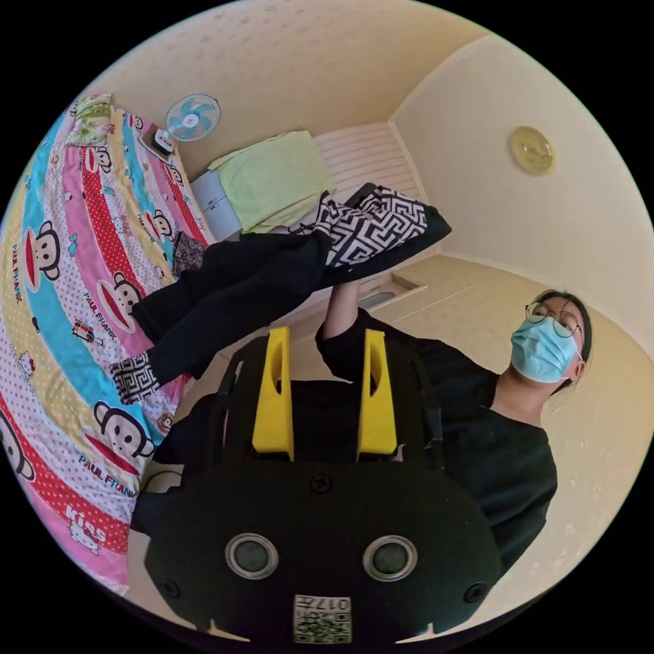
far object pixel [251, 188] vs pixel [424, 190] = pixel [424, 190]
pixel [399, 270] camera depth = 8.9 ft
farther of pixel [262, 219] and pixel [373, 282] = pixel [373, 282]
